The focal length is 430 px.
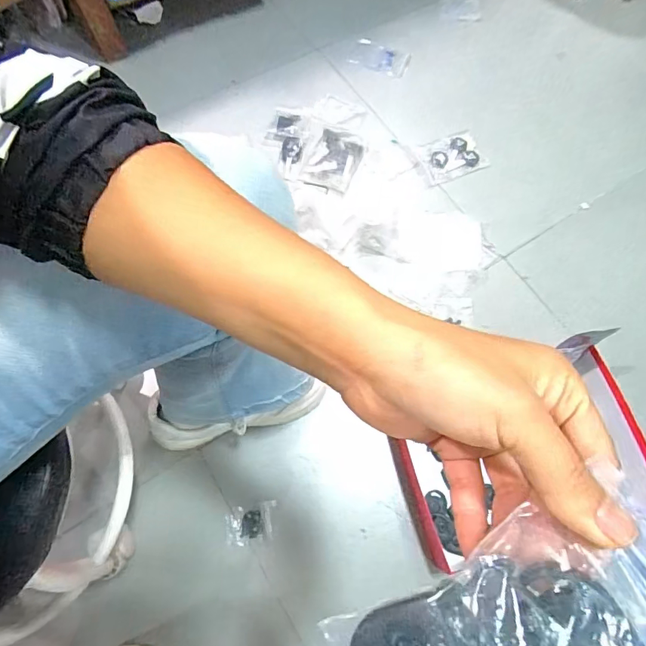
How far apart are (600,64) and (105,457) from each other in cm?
118.5

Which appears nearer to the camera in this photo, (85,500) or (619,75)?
(85,500)

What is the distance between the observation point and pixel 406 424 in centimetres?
17.7

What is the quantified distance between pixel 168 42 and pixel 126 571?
947 millimetres

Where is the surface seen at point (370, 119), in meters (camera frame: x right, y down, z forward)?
(0.094, -0.402, 0.856)

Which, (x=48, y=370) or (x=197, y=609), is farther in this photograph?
(x=197, y=609)

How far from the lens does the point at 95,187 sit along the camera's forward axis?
0.181m

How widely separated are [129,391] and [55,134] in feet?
1.683

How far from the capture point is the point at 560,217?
0.798 metres

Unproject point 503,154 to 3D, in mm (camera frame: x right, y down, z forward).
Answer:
(347, -324, 830)

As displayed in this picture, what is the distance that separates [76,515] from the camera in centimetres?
58.7

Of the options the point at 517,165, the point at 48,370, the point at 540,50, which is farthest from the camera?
the point at 540,50

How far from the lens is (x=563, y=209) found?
800 mm

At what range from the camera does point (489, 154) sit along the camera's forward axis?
83.0cm

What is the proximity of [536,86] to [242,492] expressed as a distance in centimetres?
94.0

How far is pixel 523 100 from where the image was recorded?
2.834 feet

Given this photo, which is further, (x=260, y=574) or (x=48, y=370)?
(x=260, y=574)

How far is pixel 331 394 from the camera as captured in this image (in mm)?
628

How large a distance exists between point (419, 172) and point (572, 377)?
2.319 ft

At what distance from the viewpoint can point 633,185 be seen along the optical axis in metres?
0.816

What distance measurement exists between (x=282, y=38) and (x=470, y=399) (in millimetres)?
976

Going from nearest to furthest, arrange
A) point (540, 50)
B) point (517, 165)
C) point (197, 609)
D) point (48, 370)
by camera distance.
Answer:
point (48, 370) → point (197, 609) → point (517, 165) → point (540, 50)

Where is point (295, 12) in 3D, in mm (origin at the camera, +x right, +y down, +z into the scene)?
(-59, -656, 913)
